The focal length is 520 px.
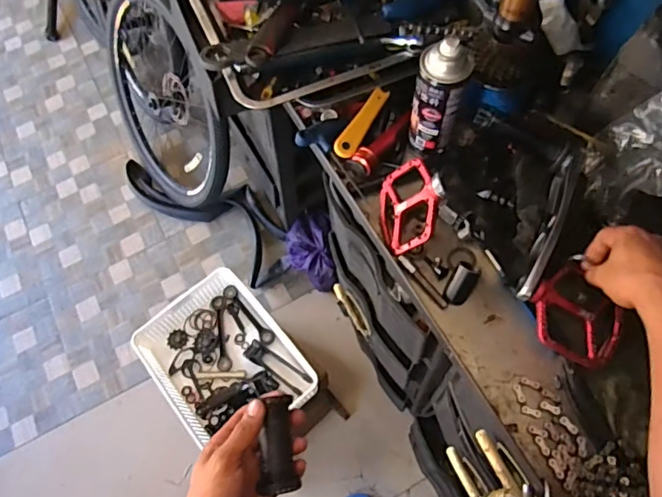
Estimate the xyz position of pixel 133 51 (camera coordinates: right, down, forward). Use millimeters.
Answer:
(-651, -648, 1721)

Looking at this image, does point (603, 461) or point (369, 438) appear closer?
point (603, 461)

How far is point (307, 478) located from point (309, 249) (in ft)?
2.03

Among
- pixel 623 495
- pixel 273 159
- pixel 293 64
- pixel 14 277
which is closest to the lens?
pixel 623 495

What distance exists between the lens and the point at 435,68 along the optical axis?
24.25 inches

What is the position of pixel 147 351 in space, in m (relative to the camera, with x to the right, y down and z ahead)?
(-0.383, 0.215, 1.089)

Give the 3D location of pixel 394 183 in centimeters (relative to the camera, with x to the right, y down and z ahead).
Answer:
(8.5, -8.7, 70.5)

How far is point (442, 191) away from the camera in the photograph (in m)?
0.61

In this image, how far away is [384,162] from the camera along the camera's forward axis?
0.74 meters

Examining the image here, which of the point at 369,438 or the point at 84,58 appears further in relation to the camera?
the point at 84,58

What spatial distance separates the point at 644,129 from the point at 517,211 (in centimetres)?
17.6

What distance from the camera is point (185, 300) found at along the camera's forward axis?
3.610 ft

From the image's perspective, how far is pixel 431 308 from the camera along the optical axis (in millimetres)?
649

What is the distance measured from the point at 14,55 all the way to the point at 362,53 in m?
2.01

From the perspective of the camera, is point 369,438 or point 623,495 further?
point 369,438

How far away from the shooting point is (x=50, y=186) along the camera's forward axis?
1826mm

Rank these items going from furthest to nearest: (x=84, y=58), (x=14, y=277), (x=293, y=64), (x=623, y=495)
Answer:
(x=84, y=58) → (x=14, y=277) → (x=293, y=64) → (x=623, y=495)

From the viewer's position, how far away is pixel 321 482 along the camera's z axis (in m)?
1.37

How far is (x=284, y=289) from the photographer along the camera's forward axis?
160.3 cm

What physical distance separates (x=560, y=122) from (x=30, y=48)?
2.19 metres

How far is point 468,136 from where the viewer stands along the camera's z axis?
74.7cm

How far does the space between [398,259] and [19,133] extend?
1.84 meters

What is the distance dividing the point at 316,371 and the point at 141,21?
1276mm
